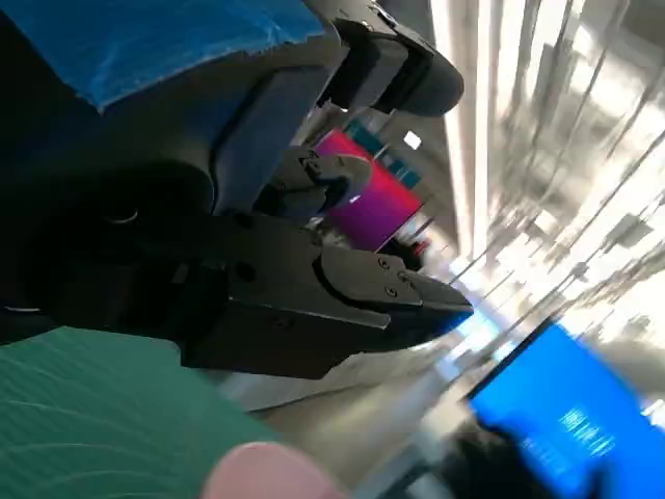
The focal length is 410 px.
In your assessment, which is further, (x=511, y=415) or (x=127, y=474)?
(x=511, y=415)

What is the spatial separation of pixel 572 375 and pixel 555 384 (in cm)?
5.1

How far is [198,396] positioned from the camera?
0.441 meters

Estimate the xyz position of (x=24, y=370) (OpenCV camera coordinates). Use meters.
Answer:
(-0.222, 0.086, 0.292)

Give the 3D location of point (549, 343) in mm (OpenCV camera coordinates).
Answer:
(587, 246, 1090)

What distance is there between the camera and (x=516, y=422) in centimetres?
107.5

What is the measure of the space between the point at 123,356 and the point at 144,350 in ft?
0.120

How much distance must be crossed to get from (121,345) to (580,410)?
3.774 ft

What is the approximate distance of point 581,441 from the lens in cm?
106.2

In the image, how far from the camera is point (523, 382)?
3.556ft

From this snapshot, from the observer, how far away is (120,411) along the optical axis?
0.335 metres

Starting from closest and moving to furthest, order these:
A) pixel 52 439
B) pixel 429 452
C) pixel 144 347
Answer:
pixel 52 439 → pixel 144 347 → pixel 429 452

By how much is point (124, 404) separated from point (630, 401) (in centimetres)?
124.1

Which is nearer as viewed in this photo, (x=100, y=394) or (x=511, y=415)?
(x=100, y=394)

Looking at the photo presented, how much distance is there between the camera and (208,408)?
0.438m

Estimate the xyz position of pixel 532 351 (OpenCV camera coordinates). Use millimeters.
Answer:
(541, 268, 1087)

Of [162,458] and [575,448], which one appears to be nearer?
[162,458]

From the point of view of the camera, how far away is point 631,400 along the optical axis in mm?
1071

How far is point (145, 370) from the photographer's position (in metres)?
0.403

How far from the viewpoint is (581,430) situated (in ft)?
3.498

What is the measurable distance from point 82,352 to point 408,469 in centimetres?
92.7

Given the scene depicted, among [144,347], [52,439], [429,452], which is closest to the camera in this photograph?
[52,439]

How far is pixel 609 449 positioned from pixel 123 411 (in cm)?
121.0
